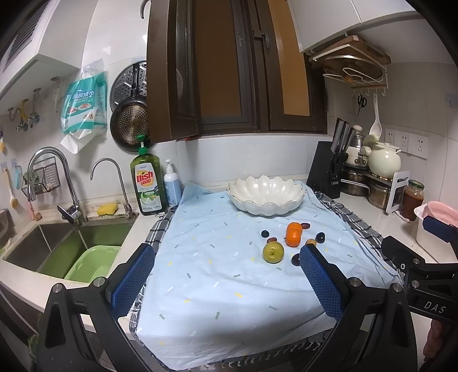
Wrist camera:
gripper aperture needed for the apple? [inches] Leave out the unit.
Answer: 1.8
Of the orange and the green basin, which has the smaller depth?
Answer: orange
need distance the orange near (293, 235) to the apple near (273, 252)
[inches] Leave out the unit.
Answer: 3.1
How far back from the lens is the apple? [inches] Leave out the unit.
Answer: 13.7
